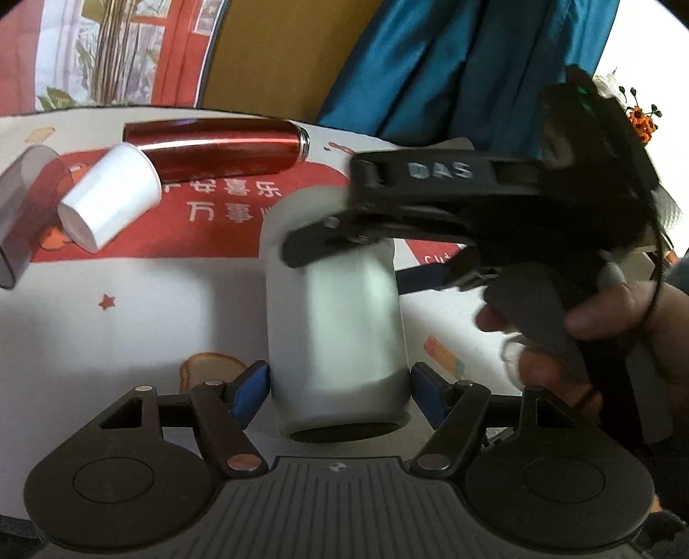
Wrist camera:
the spot at pixel column 291, row 62-the pale cup at column 334, row 310 closer to camera ... the pale cup at column 334, row 310
the worktop at column 142, row 318-the spot at pixel column 312, row 132 closer to camera ... the worktop at column 142, row 318
the spot at pixel column 430, row 357-the spot at pixel column 354, row 548 closer to camera ... the spot at pixel column 354, row 548
the spot at pixel column 90, row 333-the spot at pixel column 318, row 391 closer to camera ... the spot at pixel column 318, row 391
the spot at pixel column 398, row 401 z-depth ... 13 centimetres
dist the pale cup at column 334, row 310 to the worktop at column 142, row 318 ... 13 centimetres
point-to-point distance the spot at pixel column 430, row 357–the spot at pixel column 318, row 391 ... 15 centimetres
